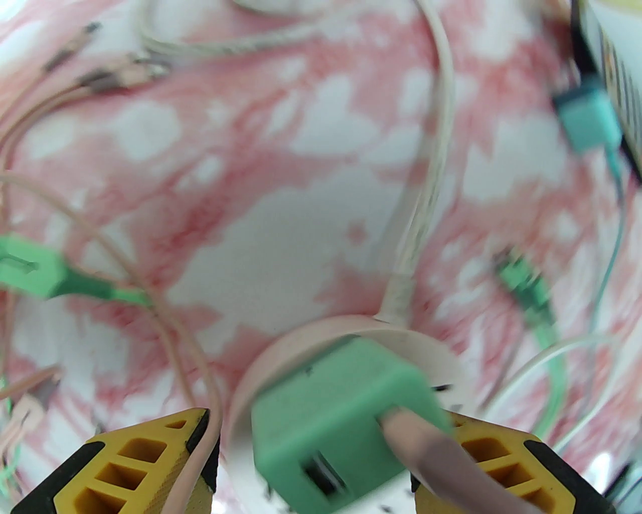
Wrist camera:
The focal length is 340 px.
From the hand camera, give the teal plug seen at <32, 268>'s vertical offset from the gripper centerline.
=> 5.0 centimeters up
Left or right: which way must the jaws travel to line up with the teal plug seen at <32, 268>?
=> Left
